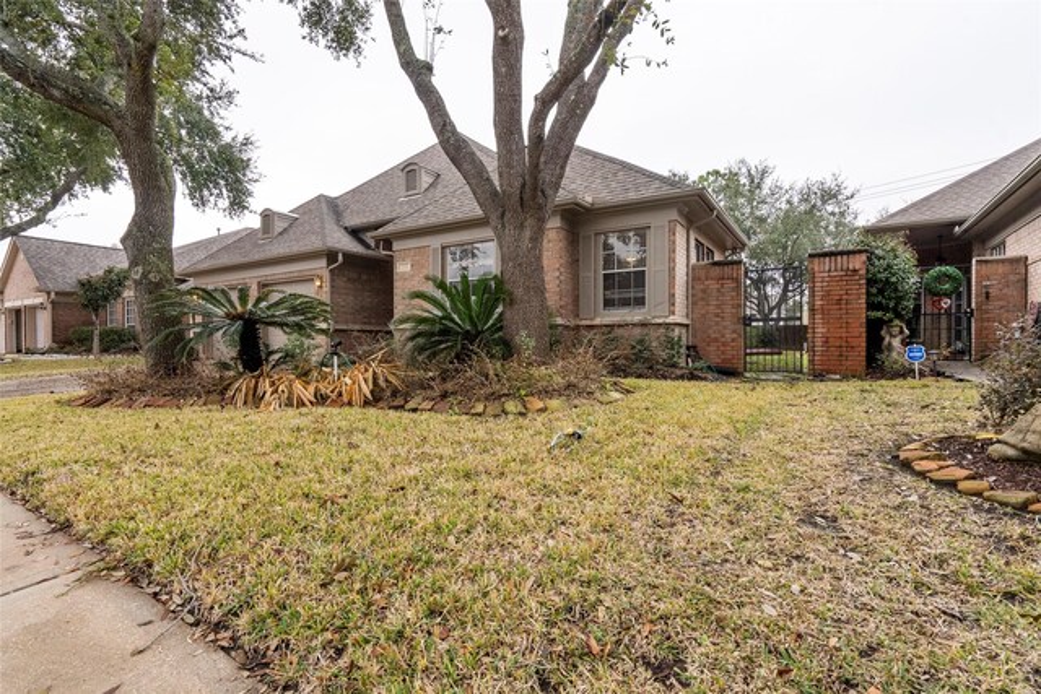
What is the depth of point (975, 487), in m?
2.465
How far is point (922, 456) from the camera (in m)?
2.971
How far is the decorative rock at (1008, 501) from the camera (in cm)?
228.9
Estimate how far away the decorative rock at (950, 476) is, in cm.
261.7
